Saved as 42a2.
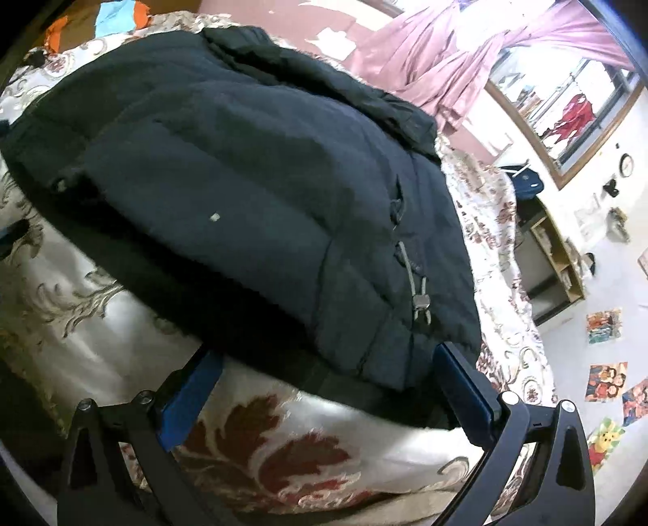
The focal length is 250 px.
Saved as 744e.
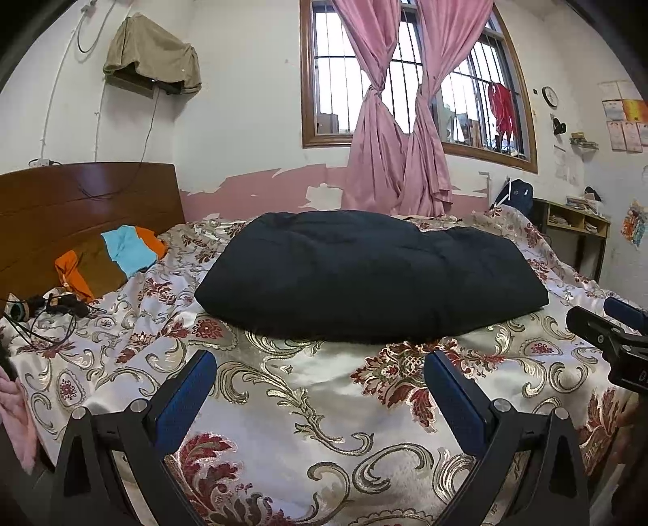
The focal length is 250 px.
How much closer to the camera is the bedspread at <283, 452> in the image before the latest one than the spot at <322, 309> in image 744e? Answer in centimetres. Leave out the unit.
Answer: 20.1
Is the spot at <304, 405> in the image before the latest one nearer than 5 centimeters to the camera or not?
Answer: No.
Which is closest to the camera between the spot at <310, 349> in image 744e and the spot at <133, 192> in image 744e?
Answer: spot at <310, 349> in image 744e
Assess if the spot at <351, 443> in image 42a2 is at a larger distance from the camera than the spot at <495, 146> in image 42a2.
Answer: No.
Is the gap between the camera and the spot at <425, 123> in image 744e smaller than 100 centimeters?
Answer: No.
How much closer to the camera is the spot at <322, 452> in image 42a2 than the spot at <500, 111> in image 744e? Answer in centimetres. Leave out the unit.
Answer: 105.8
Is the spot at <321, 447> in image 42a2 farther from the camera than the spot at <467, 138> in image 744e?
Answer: No.
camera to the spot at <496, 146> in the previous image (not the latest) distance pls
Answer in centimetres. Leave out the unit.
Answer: 107.8
